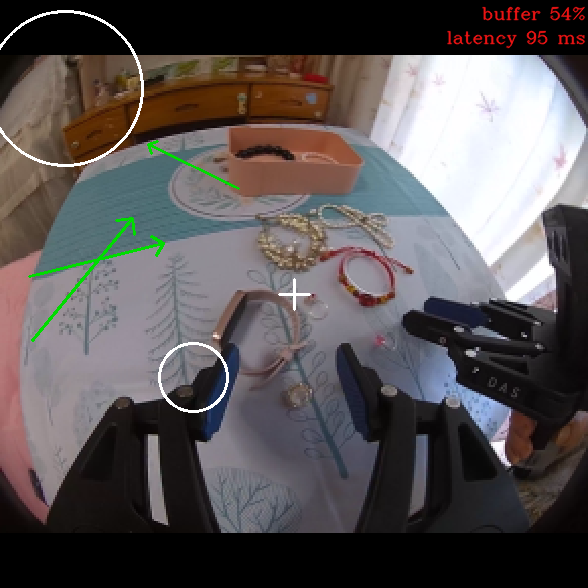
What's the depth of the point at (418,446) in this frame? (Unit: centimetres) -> 12.9 centimetres
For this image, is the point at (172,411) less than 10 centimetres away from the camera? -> yep
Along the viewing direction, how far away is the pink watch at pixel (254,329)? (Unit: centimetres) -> 16.9 centimetres
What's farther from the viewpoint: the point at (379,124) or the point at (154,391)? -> the point at (379,124)
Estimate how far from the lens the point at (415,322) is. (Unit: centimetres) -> 14.4 centimetres
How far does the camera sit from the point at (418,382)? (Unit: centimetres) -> 15.9 centimetres
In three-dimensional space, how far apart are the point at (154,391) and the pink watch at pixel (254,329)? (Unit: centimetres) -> 9.3 centimetres
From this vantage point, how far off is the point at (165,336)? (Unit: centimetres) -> 15.6 centimetres
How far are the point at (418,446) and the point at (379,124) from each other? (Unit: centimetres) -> 83.5 centimetres
